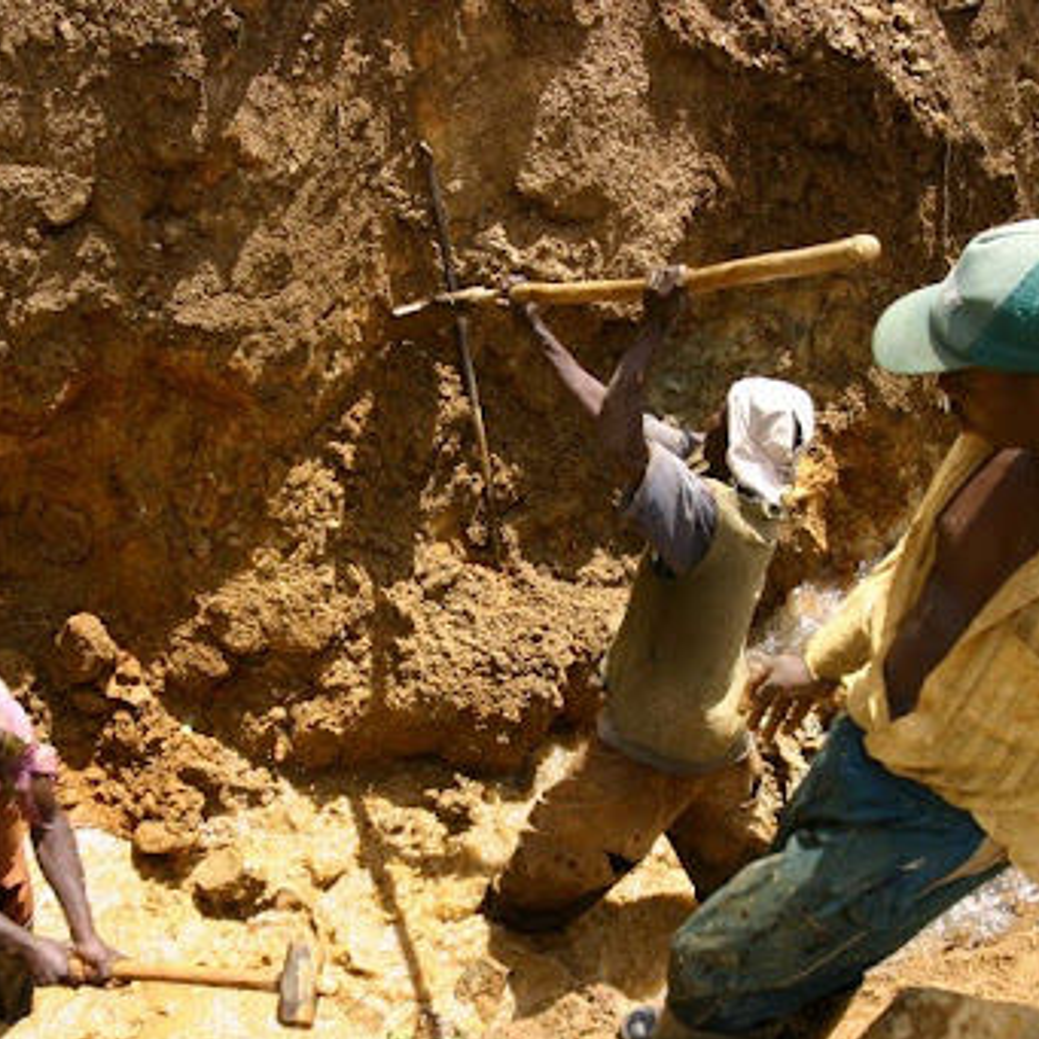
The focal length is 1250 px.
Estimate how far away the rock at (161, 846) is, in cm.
408.6
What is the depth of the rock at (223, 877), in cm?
399.8
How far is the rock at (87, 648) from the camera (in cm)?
412.5
